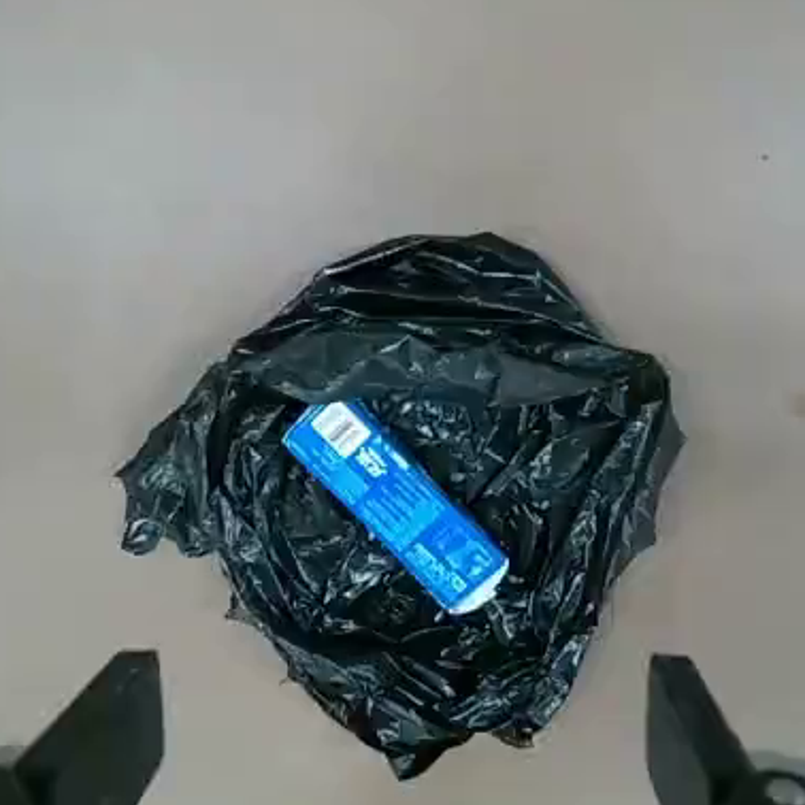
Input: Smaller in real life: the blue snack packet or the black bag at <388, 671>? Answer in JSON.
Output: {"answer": "blue snack packet"}
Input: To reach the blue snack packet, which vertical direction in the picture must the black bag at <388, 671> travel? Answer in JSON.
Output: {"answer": "up"}
